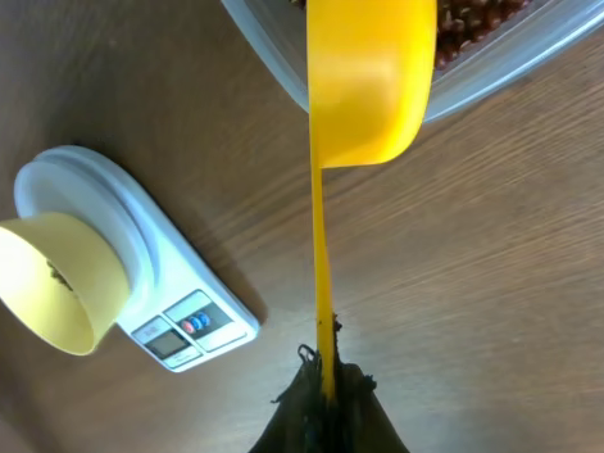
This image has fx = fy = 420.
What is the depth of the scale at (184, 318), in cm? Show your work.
Actual size ≈ 21.7 cm
Edges: (38, 155), (219, 355)
Apparent size = √((219 − 38)² + (355 − 155)²) = 270 px
Depth = focal length × actual size ÷ apparent size = 420 × 21.7 ÷ 270 = 33.8 cm
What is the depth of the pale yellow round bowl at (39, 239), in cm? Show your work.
Actual size ≈ 10.1 cm
Edges: (3, 221), (109, 327)
Apparent size = √((109 − 3)² + (327 − 221)²) = 150 px
Depth = focal length × actual size ÷ apparent size = 420 × 10.1 ÷ 150 = 28.3 cm
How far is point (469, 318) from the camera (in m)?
0.260
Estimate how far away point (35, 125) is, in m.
0.351
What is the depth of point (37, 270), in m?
0.357
